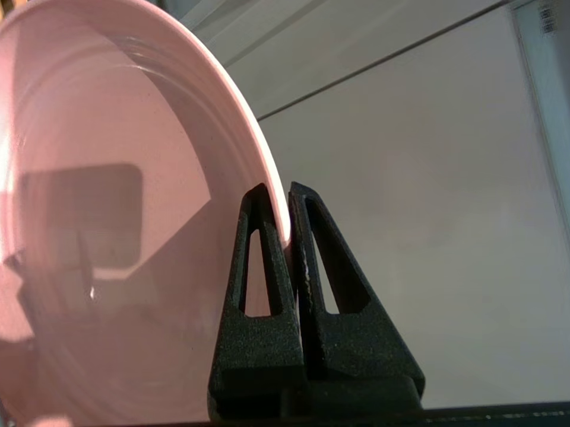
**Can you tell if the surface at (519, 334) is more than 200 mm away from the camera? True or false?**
True

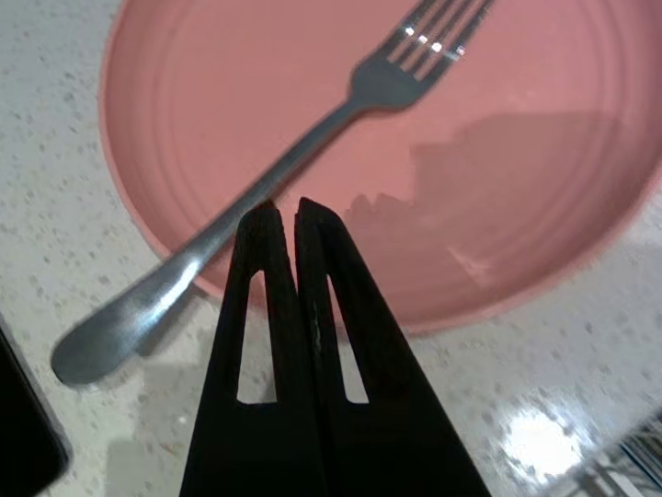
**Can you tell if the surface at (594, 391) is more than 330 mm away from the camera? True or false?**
False

